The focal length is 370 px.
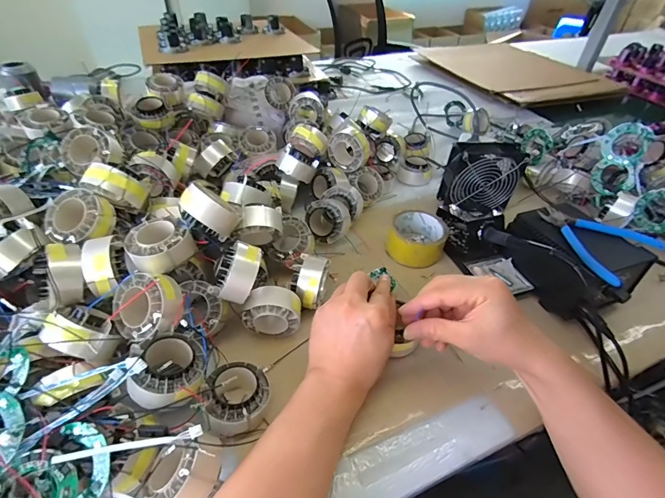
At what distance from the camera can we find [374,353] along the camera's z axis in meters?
0.35

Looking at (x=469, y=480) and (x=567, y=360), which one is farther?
(x=469, y=480)

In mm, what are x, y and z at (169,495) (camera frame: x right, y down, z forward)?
(-128, 194, 288)

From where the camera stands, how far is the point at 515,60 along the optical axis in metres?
1.49

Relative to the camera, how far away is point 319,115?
2.397 ft

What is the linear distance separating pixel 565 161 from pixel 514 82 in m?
1.08

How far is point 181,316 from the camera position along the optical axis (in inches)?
14.57

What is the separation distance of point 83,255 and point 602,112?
1.65 m

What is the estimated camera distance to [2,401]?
0.976 ft

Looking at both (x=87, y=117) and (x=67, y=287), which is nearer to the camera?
(x=67, y=287)

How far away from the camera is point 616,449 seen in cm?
32.2

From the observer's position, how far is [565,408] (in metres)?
0.34

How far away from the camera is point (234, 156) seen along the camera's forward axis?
609 mm

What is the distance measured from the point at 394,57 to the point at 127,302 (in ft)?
4.41

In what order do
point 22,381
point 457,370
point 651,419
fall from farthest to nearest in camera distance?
point 651,419 > point 457,370 > point 22,381

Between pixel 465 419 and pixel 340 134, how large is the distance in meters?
0.45

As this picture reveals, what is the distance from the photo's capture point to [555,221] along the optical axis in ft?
1.64

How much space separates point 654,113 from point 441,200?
1.08m

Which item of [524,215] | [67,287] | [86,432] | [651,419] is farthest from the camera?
[651,419]

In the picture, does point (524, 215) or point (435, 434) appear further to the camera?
point (524, 215)

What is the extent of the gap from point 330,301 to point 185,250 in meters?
0.17

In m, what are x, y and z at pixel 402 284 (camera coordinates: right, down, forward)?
(0.101, 0.051, 0.523)

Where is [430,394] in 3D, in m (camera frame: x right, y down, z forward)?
(0.108, 0.162, 0.406)
